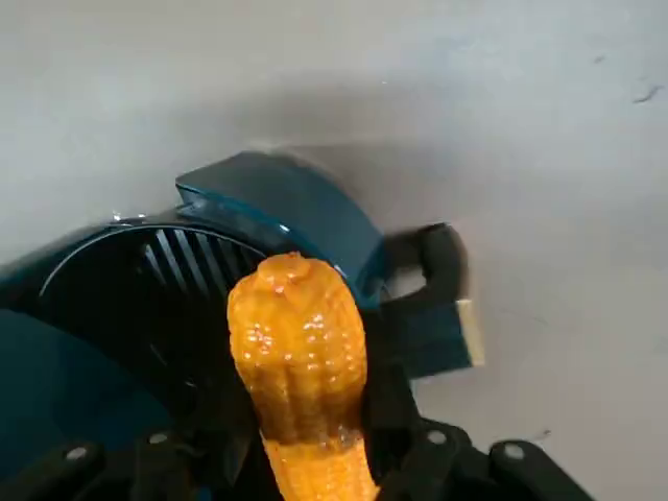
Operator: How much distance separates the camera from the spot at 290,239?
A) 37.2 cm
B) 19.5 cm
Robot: B) 19.5 cm
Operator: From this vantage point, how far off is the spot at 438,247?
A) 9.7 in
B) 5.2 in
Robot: A) 9.7 in
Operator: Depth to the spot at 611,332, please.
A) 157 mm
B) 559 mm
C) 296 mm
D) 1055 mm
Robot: C) 296 mm
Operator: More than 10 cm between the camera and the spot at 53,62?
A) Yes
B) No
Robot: A) Yes
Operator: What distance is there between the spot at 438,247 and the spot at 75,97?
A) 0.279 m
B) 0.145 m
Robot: A) 0.279 m
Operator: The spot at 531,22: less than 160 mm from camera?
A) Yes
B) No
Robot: B) No
